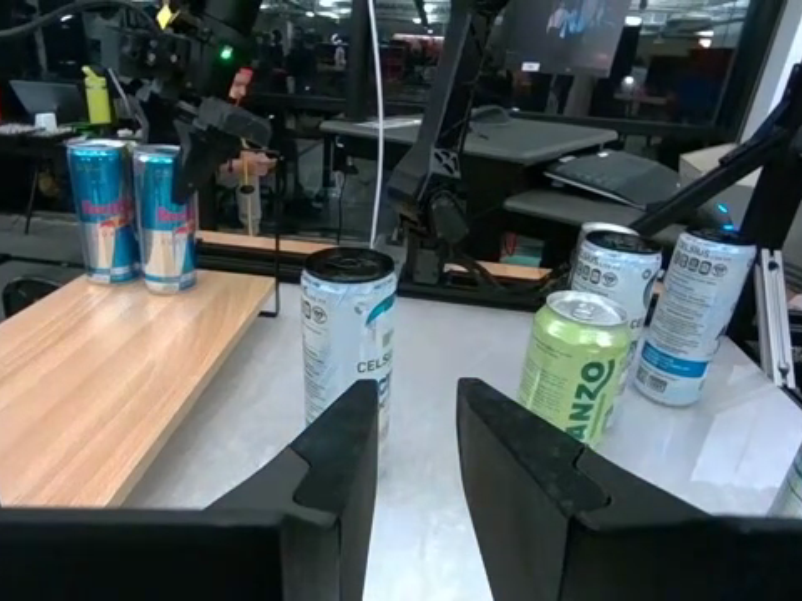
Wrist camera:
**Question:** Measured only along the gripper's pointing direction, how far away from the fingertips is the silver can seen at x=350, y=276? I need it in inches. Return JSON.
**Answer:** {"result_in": 7.7}

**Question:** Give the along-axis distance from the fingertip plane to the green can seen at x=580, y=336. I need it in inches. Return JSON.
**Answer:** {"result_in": 8.8}

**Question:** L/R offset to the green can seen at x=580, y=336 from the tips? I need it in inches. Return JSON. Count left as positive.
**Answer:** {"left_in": -5.1}

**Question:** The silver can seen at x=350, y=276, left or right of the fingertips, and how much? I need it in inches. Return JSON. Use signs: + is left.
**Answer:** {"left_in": 0.7}

